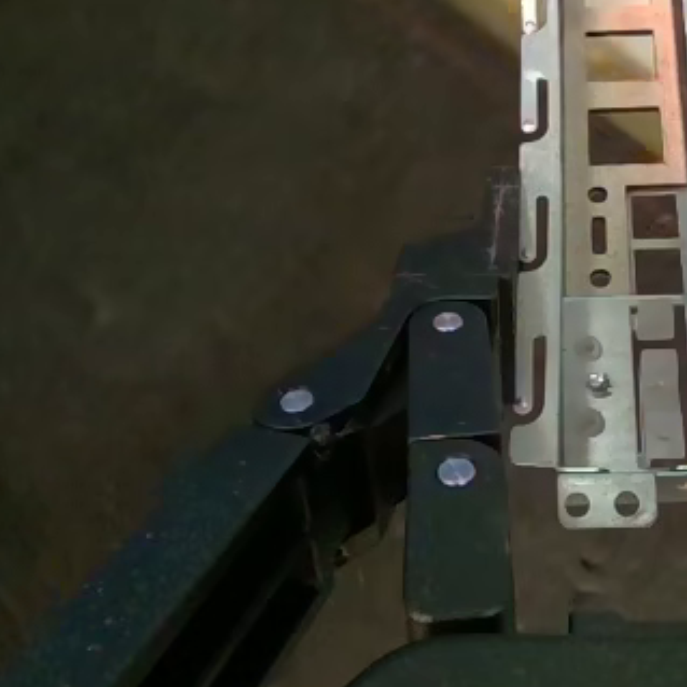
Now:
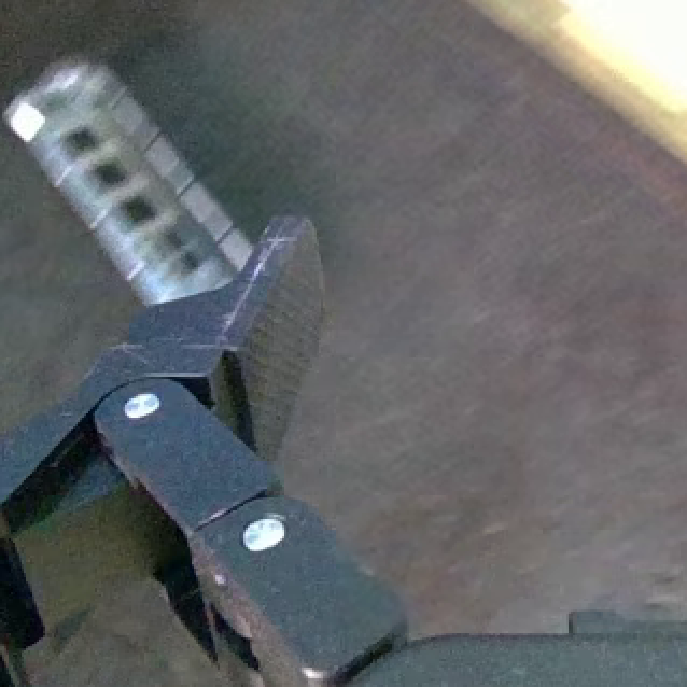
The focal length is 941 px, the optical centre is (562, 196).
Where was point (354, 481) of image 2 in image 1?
hidden
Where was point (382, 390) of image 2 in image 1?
hidden
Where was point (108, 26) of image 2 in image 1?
out of view
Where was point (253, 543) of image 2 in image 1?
on the gripper
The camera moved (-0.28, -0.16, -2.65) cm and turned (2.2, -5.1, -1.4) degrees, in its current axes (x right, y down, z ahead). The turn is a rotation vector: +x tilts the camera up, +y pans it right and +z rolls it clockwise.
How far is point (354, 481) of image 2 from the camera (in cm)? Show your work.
Match in image 1: hidden, so can't triangulate
Estimated depth ≈ 31.9 cm
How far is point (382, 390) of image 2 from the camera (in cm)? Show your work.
Match in image 1: hidden, so can't triangulate
Estimated depth ≈ 33.8 cm
